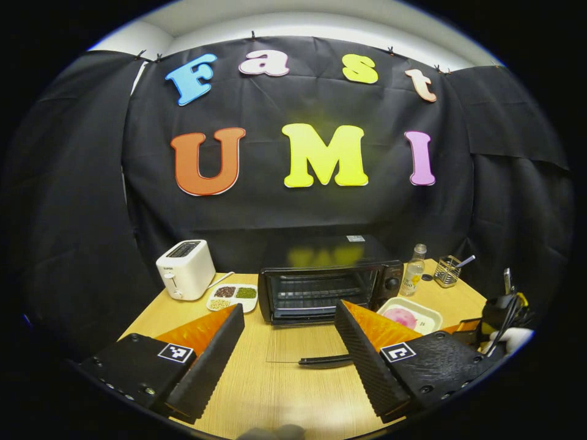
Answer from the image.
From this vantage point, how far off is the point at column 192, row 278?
48.2 cm

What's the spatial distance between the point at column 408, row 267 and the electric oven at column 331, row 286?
23.7 cm

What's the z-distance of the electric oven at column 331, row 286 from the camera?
52.2 cm

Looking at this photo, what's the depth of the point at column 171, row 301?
47.2 cm

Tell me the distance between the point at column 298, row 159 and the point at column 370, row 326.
69.2 cm

